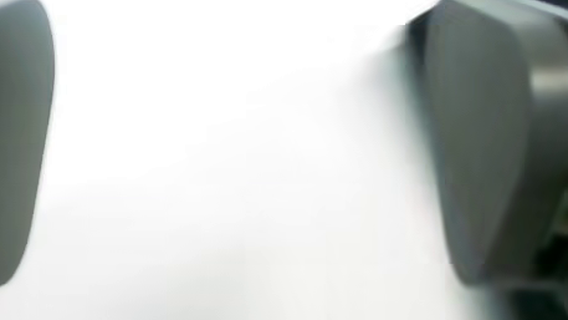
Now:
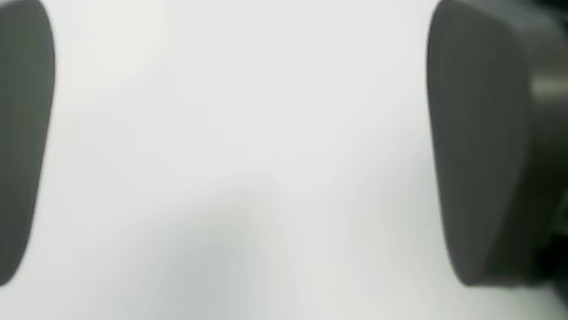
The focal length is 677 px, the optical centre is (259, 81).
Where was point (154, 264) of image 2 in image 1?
out of view
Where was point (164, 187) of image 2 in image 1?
out of view
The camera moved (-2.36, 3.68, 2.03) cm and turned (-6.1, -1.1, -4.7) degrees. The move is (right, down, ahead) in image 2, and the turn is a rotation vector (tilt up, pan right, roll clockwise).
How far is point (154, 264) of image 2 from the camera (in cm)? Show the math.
In image 1: out of view, so can't triangulate
Estimated depth ≈ 19.2 cm
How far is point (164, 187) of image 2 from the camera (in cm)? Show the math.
In image 1: out of view, so can't triangulate
Estimated depth ≈ 19.7 cm
